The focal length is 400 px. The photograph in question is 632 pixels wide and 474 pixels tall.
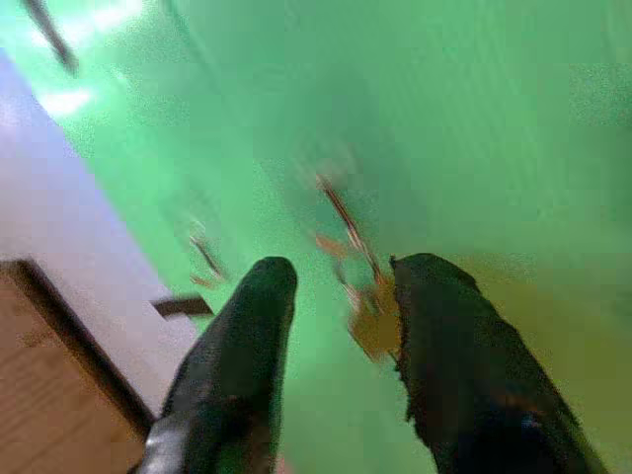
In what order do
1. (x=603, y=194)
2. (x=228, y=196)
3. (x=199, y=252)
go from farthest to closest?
1. (x=199, y=252)
2. (x=228, y=196)
3. (x=603, y=194)

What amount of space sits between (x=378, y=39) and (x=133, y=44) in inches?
4.29

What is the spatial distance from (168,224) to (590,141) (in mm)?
201

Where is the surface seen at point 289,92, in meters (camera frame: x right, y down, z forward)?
(-0.007, -0.041, 0.115)

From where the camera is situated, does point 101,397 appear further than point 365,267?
Yes

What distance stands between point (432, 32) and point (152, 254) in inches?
9.27

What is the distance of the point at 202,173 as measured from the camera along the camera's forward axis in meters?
0.170

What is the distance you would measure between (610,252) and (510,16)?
5.2 centimetres

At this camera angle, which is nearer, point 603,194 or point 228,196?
point 603,194

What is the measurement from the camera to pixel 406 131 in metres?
0.099

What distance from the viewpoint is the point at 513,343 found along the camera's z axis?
0.071 m

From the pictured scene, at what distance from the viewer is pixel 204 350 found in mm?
70

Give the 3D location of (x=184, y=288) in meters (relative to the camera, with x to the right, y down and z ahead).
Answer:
(-0.087, 0.037, 0.263)

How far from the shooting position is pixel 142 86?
0.166m

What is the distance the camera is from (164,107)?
0.163m

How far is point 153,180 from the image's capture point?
20.6cm

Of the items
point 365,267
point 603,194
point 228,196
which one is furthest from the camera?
point 228,196

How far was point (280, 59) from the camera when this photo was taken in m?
0.112

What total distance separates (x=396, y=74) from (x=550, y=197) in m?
0.044

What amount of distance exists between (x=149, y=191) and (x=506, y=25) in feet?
0.626

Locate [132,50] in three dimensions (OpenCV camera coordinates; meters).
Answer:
(-0.072, -0.072, 0.156)

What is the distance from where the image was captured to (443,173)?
98mm

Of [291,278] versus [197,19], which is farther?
[197,19]
